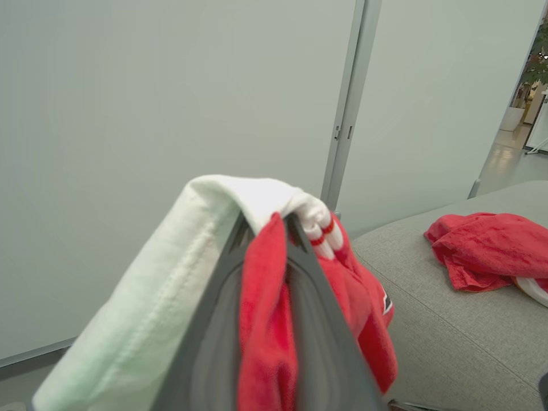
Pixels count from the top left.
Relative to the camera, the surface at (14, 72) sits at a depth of 0.339 m.
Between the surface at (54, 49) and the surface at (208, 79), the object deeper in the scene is the surface at (208, 79).
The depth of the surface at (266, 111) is 0.588 m.
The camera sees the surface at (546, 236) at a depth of 0.393 m.
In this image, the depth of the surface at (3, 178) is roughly 0.384 m.
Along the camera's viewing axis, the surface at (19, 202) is 0.407 m out.
